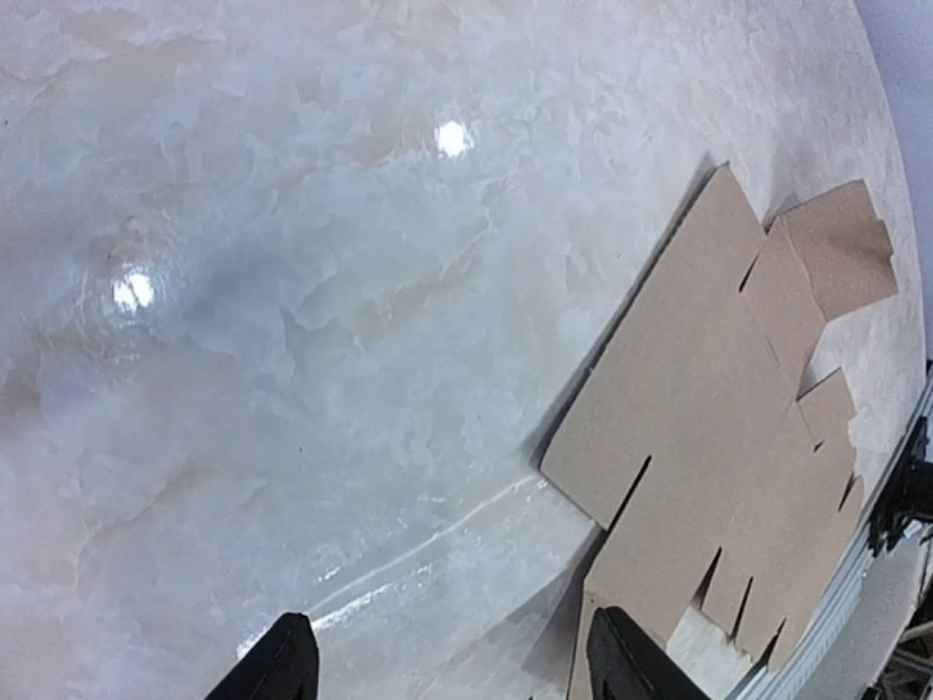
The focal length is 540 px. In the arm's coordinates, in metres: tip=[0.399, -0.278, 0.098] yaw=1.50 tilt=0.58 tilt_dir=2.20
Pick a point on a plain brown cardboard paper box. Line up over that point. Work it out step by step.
Plain brown cardboard paper box: at (685, 444)
Where the gripper would land: (329, 503)
Gap right in the picture ≈ 0.178 m
Gap up in the picture ≈ -0.005 m, after correcting for the viewing angle (in raw pixels, the point is above the landing spot)
Picture right, in the arm's axes = (cos(yaw), sin(yaw)) = (cos(1.50), sin(1.50)) = (0.071, 0.997)
Picture up, in the arm's axes = (-sin(yaw), cos(yaw)) = (-0.997, 0.071)
Move = gap right × picture right + gap up × picture up = 0.178 × (0.071, 0.997) + (-0.005) × (-0.997, 0.071) = (0.018, 0.177) m
Goal = tip + move = (0.399, -0.278) + (0.018, 0.177) = (0.417, -0.101) m
Length of the move = √(0.018² + 0.177²) = 0.178 m
Lined up already (within 0.02 m)? 0.178 ≥ 0.02, so no
